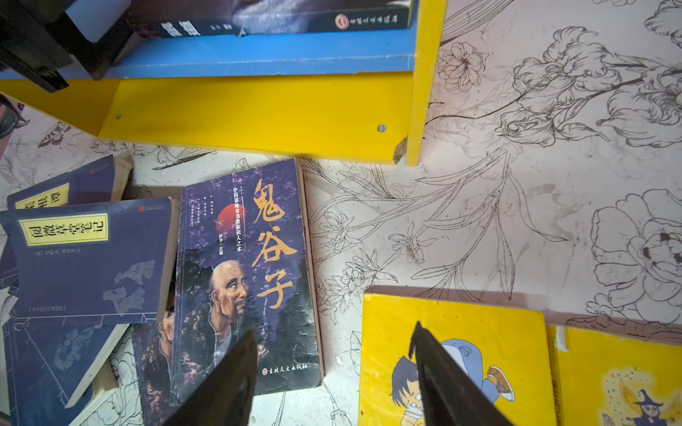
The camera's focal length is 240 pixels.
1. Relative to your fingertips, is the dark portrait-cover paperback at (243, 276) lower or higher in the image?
The dark portrait-cover paperback at (243, 276) is higher in the image.
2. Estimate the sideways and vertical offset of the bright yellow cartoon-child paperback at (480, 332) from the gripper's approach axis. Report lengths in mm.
Go 122 millimetres to the right and 89 millimetres down.
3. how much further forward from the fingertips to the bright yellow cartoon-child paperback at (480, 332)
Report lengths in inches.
Roughly 2.8 inches ahead of the tips.
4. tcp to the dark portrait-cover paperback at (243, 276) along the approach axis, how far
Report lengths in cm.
Approx. 13.3 centimetres.
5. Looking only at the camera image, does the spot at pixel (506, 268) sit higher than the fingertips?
Yes.
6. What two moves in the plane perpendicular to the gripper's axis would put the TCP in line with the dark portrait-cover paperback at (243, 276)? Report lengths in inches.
The in-plane displacement from the gripper axis to the dark portrait-cover paperback at (243, 276) amounts to 3.6 inches to the left and 3.4 inches down.
